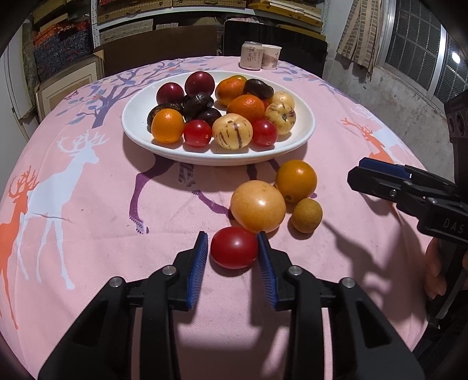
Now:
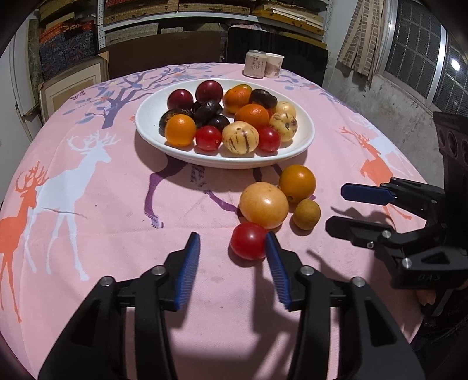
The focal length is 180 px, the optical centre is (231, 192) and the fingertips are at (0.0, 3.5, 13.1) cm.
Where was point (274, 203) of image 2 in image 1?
[268, 204]
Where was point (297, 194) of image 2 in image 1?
[296, 193]
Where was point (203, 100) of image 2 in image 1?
[193, 93]
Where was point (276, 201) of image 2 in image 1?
[271, 202]
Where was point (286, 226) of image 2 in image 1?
[283, 230]
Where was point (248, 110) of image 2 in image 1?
[241, 101]
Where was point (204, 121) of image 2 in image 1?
[193, 115]
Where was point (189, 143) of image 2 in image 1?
[177, 140]
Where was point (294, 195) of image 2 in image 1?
[292, 194]
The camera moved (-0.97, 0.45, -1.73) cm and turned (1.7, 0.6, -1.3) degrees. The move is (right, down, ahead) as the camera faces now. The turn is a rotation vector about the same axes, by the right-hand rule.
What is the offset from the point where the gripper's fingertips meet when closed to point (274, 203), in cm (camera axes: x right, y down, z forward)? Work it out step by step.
In image 1: (268, 204)
Lens distortion: small
Corrected for the turn = (268, 204) rotated by (-1.7, -0.6, 1.3) degrees = (266, 210)
Shift in x = 266 - 274 = -8 px, too small to triangulate
Depth by eye ~ 14.2 cm
Right of the camera = (x - centre x) * depth / focal length = (274 - 231) * 14.2 / 180 = 3.4 cm
Down from the camera = (y - centre y) * depth / focal length = (203 - 192) * 14.2 / 180 = 0.9 cm
From the fingertips = (right, down, depth) - fingertips = (3.4, 0.9, 14.2) - (0.0, 3.5, 13.1) = (3.4, -2.6, 1.1) cm
Between the fingers? no
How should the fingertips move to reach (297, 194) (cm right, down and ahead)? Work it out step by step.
In image 1: (296, 193)
Lens distortion: small
Corrected for the turn = (296, 193) rotated by (-1.7, -0.6, 1.3) degrees = (294, 200)
Shift in y = 200 - 194 = 6 px, too small to triangulate
Depth by eye ~ 16.0 cm
Right of the camera ~ 6.2 cm
Down from the camera ~ 0.1 cm
From the fingertips = (right, down, depth) - fingertips = (6.2, 0.1, 16.0) - (0.0, 3.5, 13.1) = (6.2, -3.4, 2.9) cm
Between the fingers? no
